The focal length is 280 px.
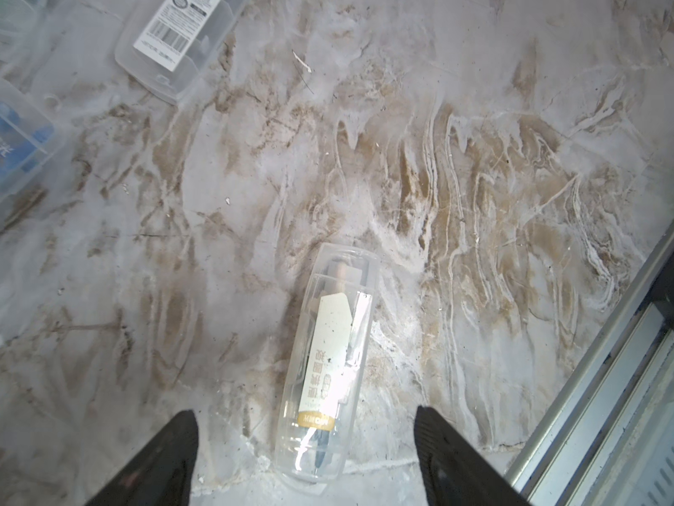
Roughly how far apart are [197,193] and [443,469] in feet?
0.56

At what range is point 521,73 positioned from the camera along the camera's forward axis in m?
0.27

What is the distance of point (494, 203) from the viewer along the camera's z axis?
0.24 meters

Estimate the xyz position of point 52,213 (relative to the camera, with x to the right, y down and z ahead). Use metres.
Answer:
(-0.158, -0.020, 0.142)

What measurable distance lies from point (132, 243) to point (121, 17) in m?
0.14

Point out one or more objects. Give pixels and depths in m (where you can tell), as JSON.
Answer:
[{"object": "sticker-backed case", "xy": [175, 39], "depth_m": 0.161}, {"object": "clear compass-set case", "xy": [325, 359]}]

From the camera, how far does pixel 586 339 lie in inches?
10.14

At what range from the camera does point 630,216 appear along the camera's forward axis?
0.967 ft

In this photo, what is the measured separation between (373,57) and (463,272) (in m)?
0.17

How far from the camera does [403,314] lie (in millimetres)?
205

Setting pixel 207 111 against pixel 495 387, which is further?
pixel 495 387

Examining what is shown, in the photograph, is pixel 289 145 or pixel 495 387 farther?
pixel 495 387

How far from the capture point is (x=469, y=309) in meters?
0.22

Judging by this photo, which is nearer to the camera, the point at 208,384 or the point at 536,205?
the point at 208,384

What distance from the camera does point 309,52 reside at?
0.685 ft

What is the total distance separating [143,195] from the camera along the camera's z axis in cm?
15.9

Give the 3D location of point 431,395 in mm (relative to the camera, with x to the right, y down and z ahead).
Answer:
(65, 94, 203)

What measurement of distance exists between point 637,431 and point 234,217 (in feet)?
1.18
